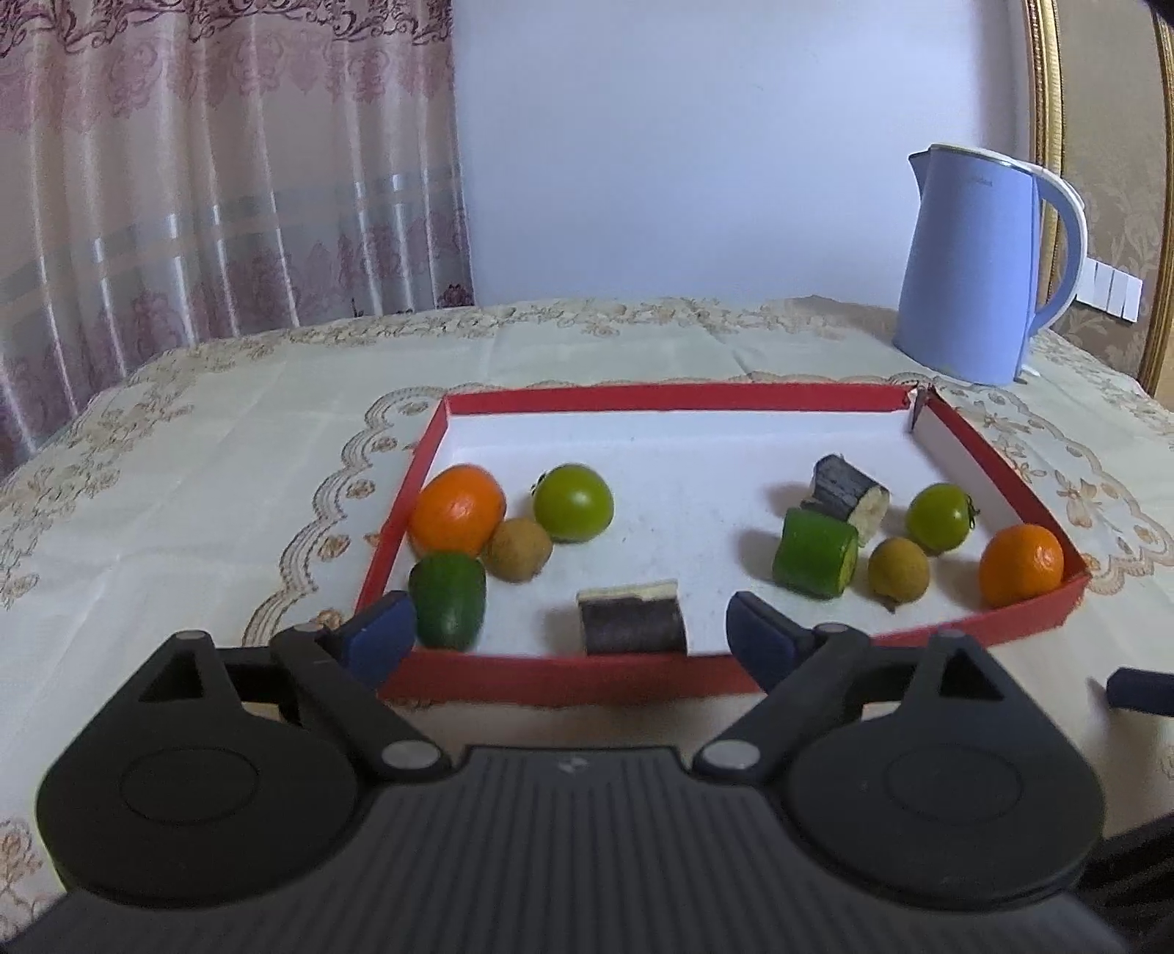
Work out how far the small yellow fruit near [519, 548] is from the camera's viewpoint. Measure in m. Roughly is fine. 0.22 metres
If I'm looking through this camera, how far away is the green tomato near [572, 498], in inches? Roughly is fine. 9 inches
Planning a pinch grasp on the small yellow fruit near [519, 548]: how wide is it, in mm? 25 millimetres
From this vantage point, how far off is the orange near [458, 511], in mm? 220 millimetres
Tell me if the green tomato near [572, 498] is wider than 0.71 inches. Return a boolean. True
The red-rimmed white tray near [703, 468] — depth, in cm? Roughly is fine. 30 centimetres
